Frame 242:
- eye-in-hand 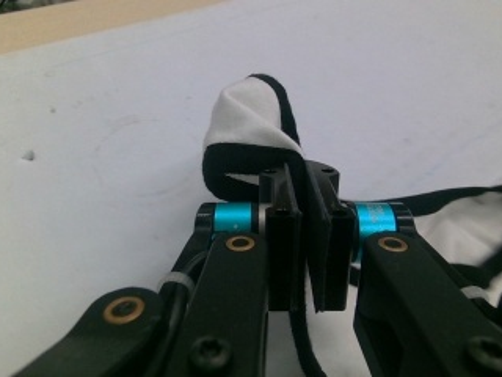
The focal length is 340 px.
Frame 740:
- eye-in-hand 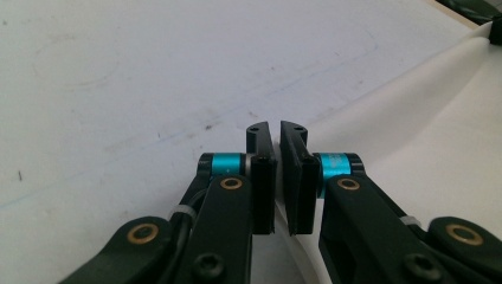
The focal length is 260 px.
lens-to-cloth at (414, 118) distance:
205 mm
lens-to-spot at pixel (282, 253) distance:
115 mm
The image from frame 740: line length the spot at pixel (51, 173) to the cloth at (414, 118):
245 mm
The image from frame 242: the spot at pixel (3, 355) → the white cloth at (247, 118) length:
111 mm
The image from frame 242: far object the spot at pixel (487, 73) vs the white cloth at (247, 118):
the spot at pixel (487, 73)
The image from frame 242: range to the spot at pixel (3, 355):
114 mm
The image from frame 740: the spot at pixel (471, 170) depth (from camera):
186 mm
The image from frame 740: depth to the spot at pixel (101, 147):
138 mm
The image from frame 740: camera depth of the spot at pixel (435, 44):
311 mm
